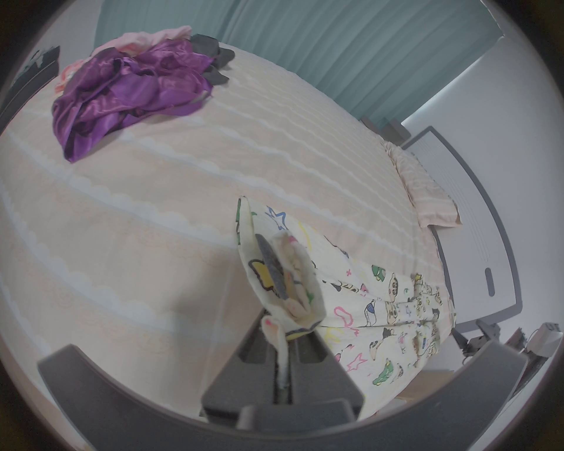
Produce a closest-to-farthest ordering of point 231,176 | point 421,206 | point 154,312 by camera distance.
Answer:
point 154,312 < point 231,176 < point 421,206

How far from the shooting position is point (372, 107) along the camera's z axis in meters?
1.10

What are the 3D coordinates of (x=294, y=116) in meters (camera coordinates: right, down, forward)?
(0.033, -0.268, 0.326)

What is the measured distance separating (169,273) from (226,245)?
53 mm

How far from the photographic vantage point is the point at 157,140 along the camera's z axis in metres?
0.13

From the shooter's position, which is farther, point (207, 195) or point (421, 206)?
point (421, 206)

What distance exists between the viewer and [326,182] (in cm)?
25.3

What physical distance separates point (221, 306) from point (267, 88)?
1.714 ft

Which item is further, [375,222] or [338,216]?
[375,222]

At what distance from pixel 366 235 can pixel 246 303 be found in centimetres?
23.2

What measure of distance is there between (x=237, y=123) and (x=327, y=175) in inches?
7.01

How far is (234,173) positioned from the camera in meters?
0.17

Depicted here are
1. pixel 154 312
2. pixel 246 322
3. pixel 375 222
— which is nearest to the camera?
pixel 154 312

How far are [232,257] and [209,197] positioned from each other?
0.207ft

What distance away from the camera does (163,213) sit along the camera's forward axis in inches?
4.38

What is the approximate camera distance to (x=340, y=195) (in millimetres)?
258

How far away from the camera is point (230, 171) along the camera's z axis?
0.16 metres

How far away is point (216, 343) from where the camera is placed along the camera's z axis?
92 mm

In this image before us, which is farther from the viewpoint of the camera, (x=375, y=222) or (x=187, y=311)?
(x=375, y=222)

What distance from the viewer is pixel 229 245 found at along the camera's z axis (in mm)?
131

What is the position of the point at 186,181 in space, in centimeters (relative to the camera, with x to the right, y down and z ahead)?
(-9.4, -4.3, 13.3)

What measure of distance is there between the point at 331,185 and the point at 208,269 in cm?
23.3

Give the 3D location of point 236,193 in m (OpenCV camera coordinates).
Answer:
(-0.048, -0.034, 0.156)
